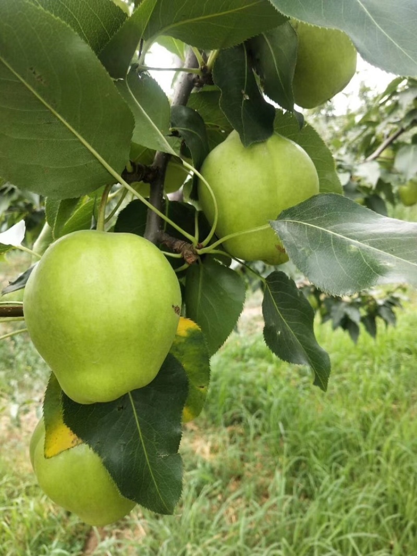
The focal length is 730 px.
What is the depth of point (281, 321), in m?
0.434
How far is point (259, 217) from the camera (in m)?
0.400
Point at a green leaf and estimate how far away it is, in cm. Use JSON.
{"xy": [139, 437], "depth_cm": 37.7}
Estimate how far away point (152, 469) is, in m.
0.375
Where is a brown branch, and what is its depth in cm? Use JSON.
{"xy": [164, 157], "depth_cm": 42.2}
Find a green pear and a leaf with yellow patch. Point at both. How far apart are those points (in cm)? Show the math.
Green pear: pixel (101, 312), depth ≈ 33.4 cm
Leaf with yellow patch: pixel (192, 365), depth ≈ 40.1 cm
Offset across the image ≈ 5.2 cm
Depth offset = 40.1 - 33.4 = 6.7 cm
Total distance = √(offset across the image² + depth offset²) = √(5.2² + 6.7²) = 8.5 cm
